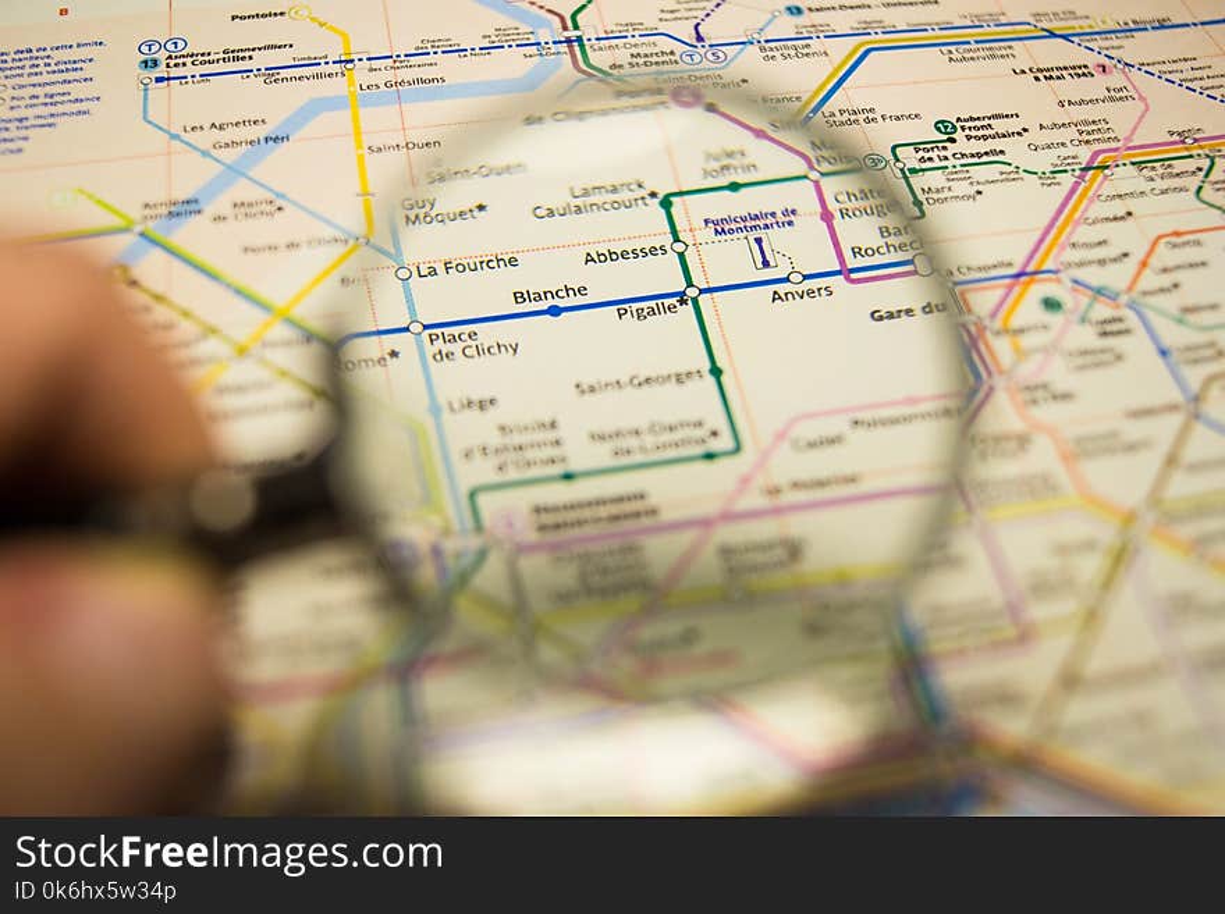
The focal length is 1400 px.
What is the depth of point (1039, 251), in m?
0.161
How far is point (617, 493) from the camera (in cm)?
14.5
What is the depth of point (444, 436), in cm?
14.7
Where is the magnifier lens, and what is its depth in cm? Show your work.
Pixel: (661, 397)
Edges: (550, 107), (767, 680)
Size in the image = √((767 - 550)² + (680 - 107)²) = 613 px
True size ≈ 6.6 cm
Distance = focal length · true size / size in the image = 1400 · 6.6 / 613 = 15.1 cm
